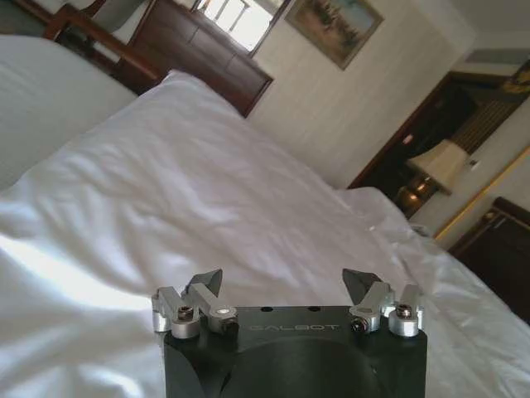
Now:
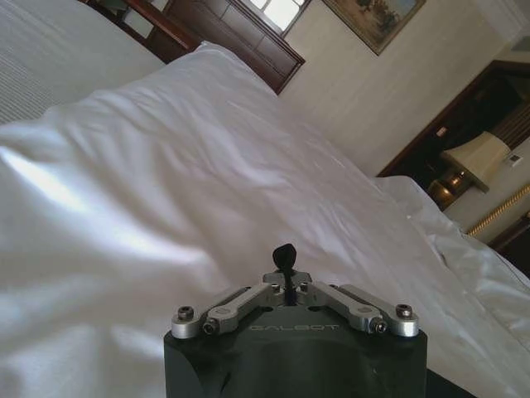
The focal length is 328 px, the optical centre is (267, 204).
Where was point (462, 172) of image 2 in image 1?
[427, 178]
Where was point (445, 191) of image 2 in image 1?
[413, 196]
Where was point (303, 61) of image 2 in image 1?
[271, 79]
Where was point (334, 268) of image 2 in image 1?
[278, 292]
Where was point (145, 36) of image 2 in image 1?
[115, 62]
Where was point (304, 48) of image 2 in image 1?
[272, 67]
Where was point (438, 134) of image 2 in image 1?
[405, 142]
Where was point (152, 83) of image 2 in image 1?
[116, 137]
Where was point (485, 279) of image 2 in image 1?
[440, 282]
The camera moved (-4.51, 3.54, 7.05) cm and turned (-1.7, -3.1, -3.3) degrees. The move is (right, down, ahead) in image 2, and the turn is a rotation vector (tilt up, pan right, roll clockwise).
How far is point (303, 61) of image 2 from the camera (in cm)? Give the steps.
Match in image 1: (271, 79)
Lens distortion: small
Corrected for the turn = (271, 79) rotated by (1.7, 3.1, 3.3) degrees = (297, 68)
Parallax in y = 68 − 61 = 7 px, too small to triangulate
Depth ≈ 281.4 cm
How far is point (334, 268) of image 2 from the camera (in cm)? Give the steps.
Match in image 1: (278, 292)
Lens distortion: small
Corrected for the turn = (278, 292) rotated by (1.7, 3.1, 3.3) degrees = (291, 283)
Parallax in x = 291 − 334 = -43 px
Pixels from centre = 291 − 267 = 24 px
Depth = (focal length × move right − pixels from centre × move ahead) ÷ parallax = (328 × (-4.51) − 24 × 7.05) ÷ (-43) = (-1479.28 − 169.2) ÷ (-43) = -1648.48 ÷ (-43) = 38.3 cm
